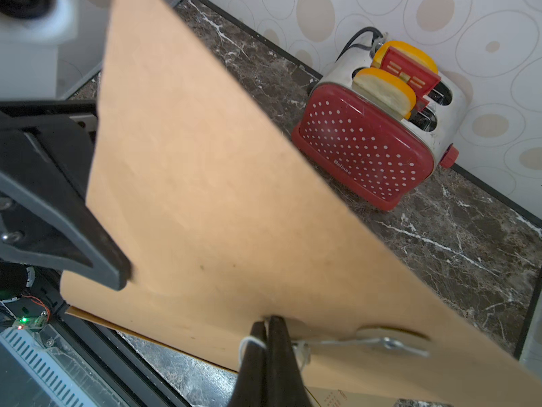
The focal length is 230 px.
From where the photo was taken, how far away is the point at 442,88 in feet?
1.261

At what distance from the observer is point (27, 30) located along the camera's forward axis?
0.085m

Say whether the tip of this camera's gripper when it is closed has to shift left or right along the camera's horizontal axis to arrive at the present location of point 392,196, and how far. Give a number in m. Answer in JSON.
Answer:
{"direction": "right", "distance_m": 0.245}

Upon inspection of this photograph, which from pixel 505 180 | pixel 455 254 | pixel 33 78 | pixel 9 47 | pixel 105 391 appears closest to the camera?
pixel 9 47

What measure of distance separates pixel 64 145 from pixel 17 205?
0.033m

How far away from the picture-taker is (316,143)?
493mm

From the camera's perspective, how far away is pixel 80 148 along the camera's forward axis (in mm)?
118

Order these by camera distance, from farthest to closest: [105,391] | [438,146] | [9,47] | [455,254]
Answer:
[455,254]
[105,391]
[438,146]
[9,47]

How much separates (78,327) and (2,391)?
0.140 meters

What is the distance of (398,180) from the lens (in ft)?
1.354

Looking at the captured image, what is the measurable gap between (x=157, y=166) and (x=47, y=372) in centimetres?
58.4

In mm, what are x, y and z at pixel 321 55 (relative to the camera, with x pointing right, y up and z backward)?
(133, 366, -602)

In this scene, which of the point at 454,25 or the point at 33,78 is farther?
the point at 454,25

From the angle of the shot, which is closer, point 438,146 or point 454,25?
point 438,146

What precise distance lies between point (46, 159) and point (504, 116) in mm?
686

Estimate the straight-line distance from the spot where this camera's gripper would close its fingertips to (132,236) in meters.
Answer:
0.070

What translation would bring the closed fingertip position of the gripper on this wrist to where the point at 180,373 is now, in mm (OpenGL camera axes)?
(-166, -241, -322)

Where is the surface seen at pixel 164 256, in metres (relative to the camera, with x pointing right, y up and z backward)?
(-0.045, -0.021, -0.096)

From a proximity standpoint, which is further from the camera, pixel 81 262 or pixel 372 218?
pixel 372 218

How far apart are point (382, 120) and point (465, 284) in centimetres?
39.3

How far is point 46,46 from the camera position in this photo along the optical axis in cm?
9.5

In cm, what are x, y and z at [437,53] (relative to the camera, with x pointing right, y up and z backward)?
(32.8, 27.6, -44.9)

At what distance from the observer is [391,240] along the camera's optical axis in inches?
19.83

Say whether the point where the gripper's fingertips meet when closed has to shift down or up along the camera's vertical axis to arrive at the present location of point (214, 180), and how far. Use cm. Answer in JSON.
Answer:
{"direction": "up", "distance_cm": 5.6}

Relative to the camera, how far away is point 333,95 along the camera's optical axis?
0.380 metres

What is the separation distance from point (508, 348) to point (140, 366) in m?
0.716

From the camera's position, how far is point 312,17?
545 millimetres
